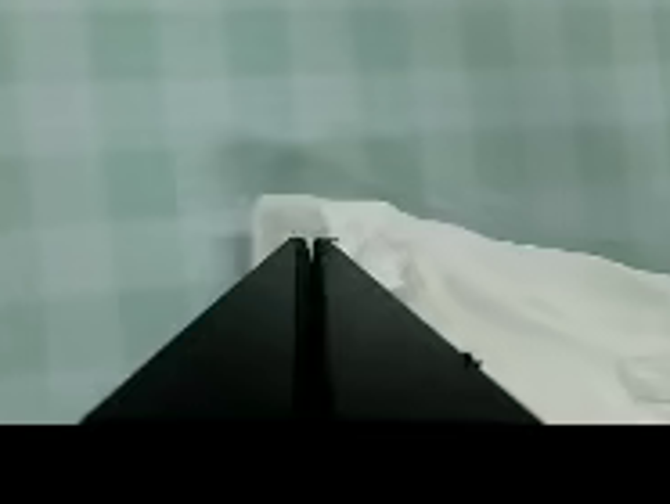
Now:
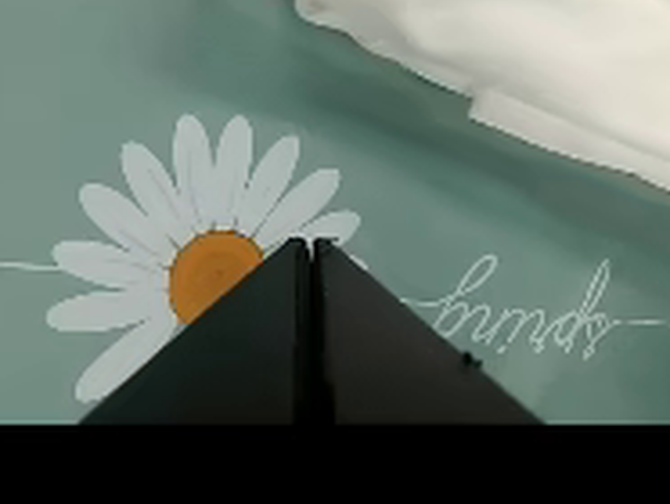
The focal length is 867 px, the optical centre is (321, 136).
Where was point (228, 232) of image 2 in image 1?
out of view
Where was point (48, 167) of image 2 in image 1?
out of view
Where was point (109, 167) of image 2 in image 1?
out of view
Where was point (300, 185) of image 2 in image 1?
out of view
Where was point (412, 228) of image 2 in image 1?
out of view
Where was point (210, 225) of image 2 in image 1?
out of view
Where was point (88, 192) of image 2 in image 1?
out of view
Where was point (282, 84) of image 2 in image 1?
out of view
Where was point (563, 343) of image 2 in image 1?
out of view
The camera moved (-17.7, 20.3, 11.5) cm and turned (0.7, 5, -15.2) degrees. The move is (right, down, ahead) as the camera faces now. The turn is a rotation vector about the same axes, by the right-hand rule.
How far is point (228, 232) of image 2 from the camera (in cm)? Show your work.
In image 1: out of view, so can't triangulate
Depth ~ 31.5 cm
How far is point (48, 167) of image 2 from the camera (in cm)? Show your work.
In image 1: out of view, so can't triangulate
Depth ~ 28.7 cm
